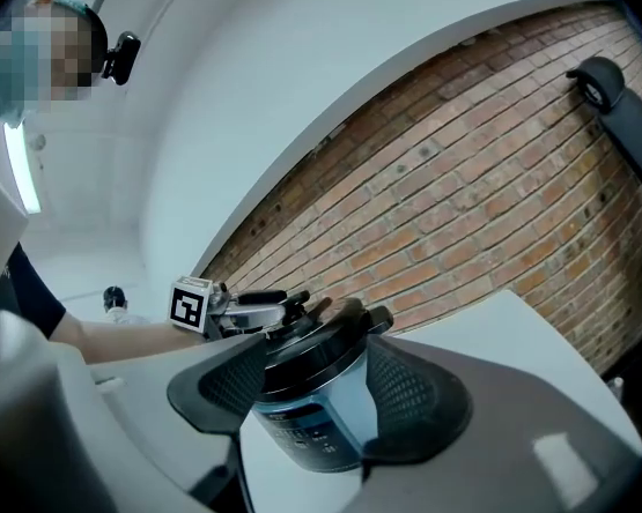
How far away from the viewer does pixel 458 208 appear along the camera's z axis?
39.9 centimetres

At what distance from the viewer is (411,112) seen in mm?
403

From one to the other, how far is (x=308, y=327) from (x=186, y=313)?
187mm

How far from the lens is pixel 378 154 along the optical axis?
477 millimetres

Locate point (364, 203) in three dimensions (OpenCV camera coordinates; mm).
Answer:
(138, -164, 526)

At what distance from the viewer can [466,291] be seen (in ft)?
1.360

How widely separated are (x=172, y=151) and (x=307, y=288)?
137.2 centimetres

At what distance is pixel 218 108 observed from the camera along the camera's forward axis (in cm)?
60.2

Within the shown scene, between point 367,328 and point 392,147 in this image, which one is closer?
point 367,328

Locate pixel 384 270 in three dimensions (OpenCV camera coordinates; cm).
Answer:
(19.8, 4.5, 52.7)

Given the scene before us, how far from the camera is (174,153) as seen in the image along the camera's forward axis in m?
0.904

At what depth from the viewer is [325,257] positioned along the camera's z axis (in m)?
0.621

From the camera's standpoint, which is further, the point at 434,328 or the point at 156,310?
the point at 156,310

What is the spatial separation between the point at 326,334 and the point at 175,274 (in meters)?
1.432

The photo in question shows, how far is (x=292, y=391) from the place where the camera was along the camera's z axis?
0.572ft

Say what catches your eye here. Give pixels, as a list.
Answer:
- cooker (318, 416)

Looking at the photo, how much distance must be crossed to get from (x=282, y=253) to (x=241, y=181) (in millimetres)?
327

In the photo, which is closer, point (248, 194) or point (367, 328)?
point (367, 328)
